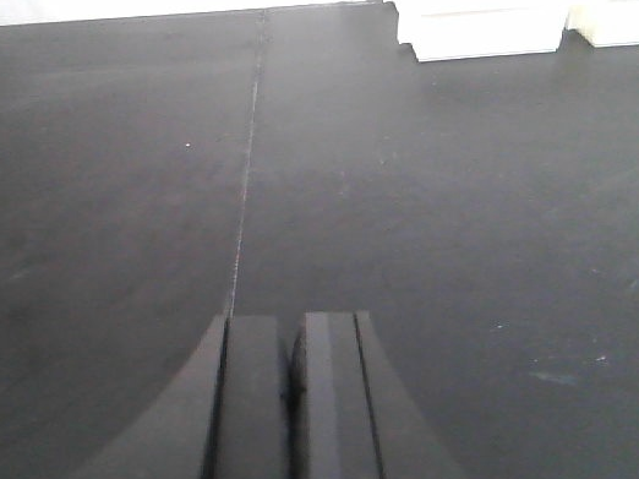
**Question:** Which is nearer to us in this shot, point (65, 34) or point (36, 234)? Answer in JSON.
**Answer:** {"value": "point (36, 234)"}

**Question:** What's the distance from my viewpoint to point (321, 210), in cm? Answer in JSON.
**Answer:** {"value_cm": 39.4}

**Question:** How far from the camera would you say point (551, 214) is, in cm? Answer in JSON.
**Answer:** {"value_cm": 37.7}

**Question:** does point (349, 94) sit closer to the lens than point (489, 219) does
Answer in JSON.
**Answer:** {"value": false}

